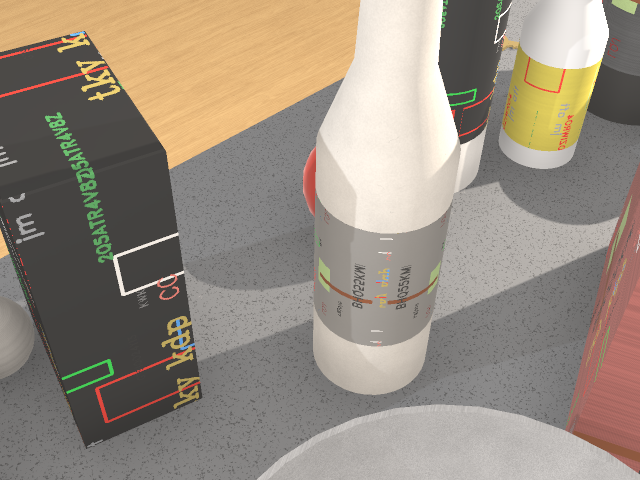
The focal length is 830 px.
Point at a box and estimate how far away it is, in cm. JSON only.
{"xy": [94, 237], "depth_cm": 31.5}
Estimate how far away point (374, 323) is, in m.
0.38
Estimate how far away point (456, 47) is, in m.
0.45
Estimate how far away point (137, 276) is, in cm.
34.0
